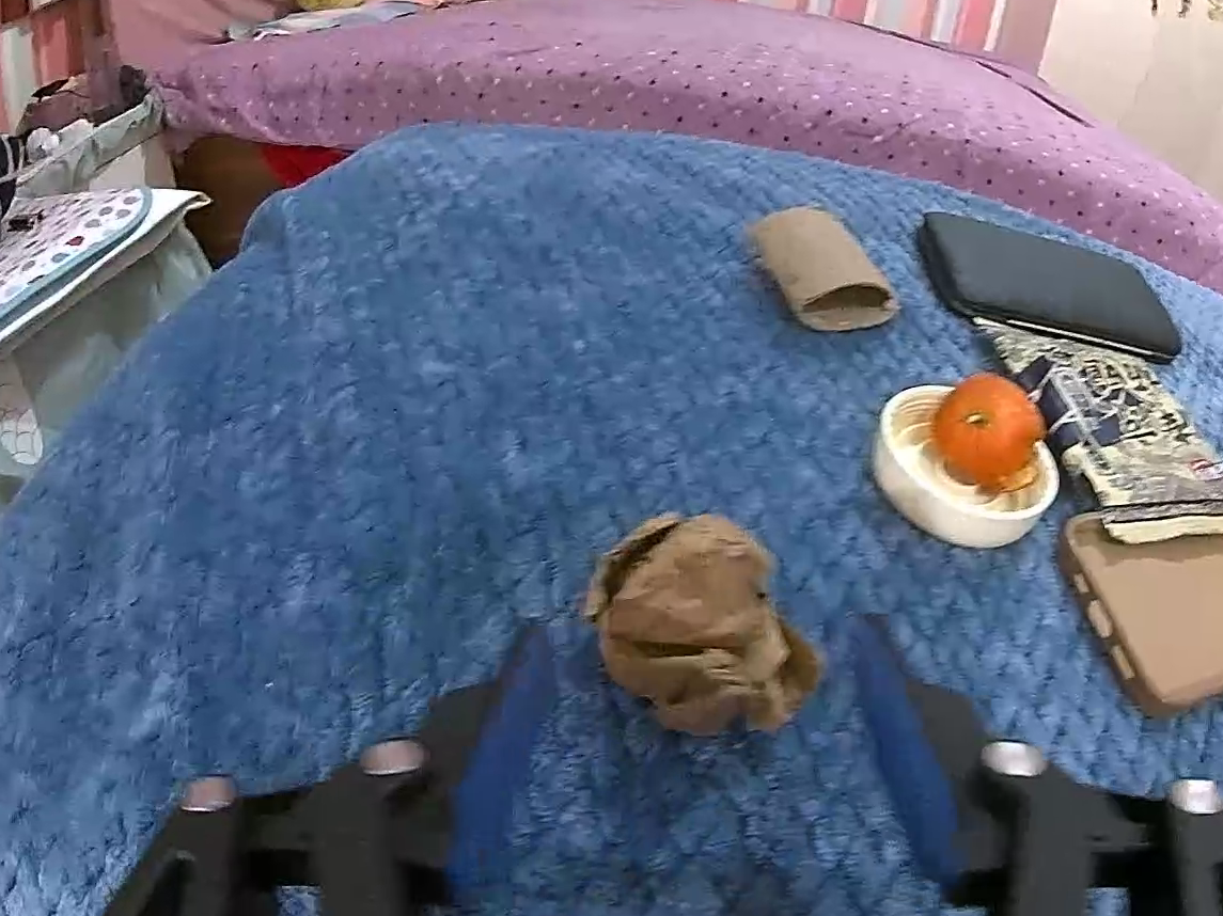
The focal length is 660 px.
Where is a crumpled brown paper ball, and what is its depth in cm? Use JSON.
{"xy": [702, 640], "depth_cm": 11.8}
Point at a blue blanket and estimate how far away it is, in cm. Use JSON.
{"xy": [381, 431], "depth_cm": 18.5}
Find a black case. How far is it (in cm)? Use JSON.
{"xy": [1049, 298], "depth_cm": 28.7}
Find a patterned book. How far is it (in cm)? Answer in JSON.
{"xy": [1124, 415], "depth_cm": 23.3}
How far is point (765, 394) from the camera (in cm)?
22.4
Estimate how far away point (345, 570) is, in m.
0.152
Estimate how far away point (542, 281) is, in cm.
25.3
